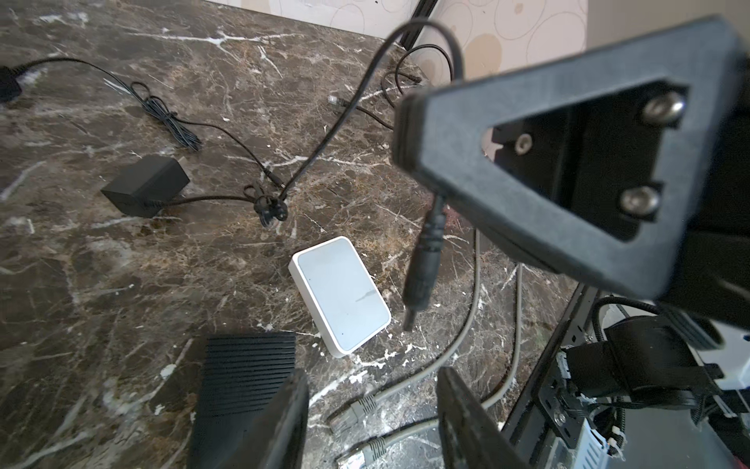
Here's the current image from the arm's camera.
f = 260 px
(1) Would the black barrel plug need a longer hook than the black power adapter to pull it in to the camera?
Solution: No.
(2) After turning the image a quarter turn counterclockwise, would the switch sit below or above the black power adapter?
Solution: Above.
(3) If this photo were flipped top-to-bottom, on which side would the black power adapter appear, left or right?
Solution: Left.
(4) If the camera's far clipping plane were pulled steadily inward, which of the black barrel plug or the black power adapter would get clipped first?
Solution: The black power adapter.
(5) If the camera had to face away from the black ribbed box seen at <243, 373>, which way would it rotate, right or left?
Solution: Right.
